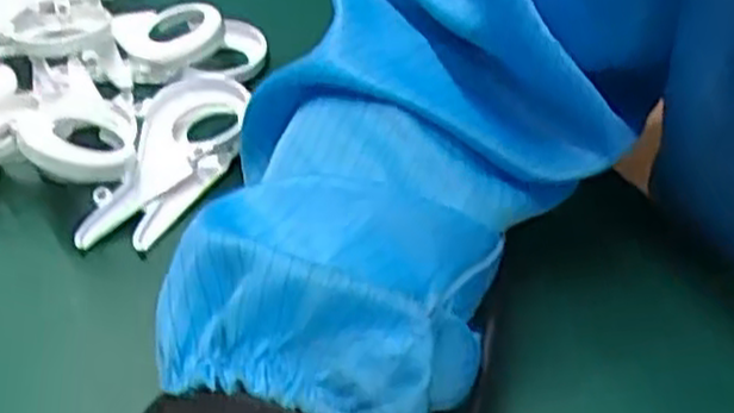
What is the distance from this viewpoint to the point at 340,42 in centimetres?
30.4

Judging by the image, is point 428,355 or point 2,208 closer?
point 428,355

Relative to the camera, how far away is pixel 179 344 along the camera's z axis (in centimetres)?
25.5

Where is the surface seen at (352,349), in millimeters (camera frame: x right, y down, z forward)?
(-4, 38, 239)

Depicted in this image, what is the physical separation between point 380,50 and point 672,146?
0.373 feet

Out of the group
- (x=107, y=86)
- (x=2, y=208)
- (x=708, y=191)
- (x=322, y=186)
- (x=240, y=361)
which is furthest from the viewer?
(x=107, y=86)

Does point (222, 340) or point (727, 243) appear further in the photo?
point (727, 243)

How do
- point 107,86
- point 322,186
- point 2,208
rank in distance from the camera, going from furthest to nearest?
point 107,86 → point 2,208 → point 322,186

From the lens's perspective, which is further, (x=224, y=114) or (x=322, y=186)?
(x=224, y=114)

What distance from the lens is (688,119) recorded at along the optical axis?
307mm

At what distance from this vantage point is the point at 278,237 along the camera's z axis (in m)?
0.261

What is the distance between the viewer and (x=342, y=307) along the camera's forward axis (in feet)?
0.778

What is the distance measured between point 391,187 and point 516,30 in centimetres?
6.2

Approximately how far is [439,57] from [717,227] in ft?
0.420

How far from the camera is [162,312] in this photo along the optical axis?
0.272 metres

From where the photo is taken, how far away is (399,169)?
11.11 inches

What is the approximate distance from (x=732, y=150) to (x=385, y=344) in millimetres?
146

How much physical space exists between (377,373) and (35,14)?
286 mm

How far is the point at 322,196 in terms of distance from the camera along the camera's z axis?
10.78 inches

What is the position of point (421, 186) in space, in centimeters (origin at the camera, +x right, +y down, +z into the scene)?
(1.7, -0.6, 28.3)

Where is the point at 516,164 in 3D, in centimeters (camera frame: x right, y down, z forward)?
(5.0, -1.4, 30.1)

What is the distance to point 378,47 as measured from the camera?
1.010ft

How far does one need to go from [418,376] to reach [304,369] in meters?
0.031
